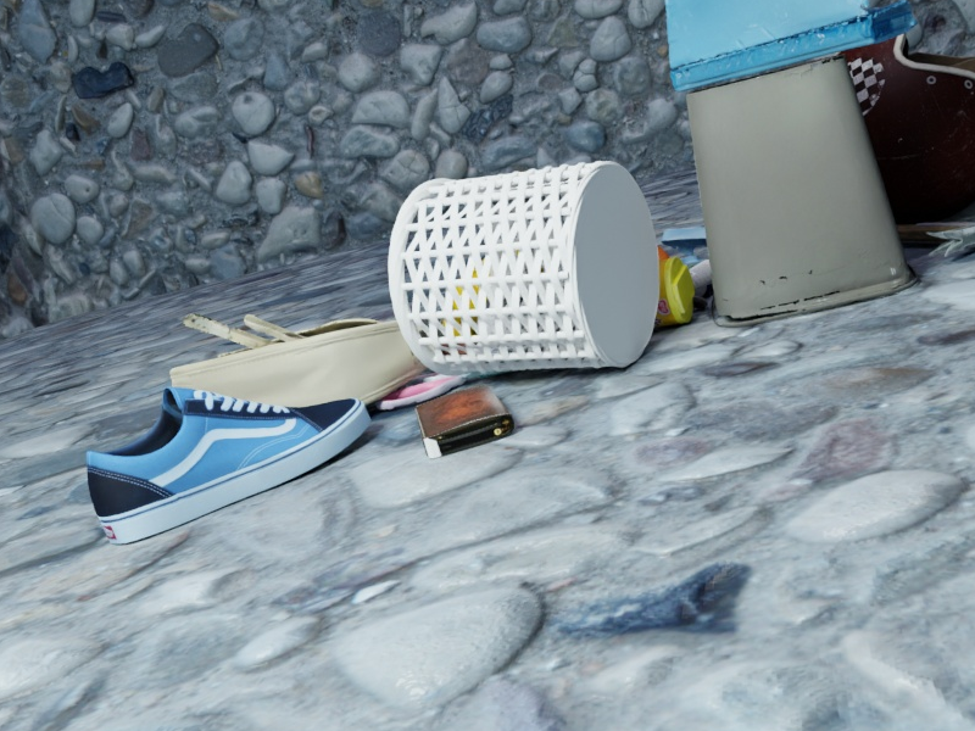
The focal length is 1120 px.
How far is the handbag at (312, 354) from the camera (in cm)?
111.6
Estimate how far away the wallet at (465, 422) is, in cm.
92.7
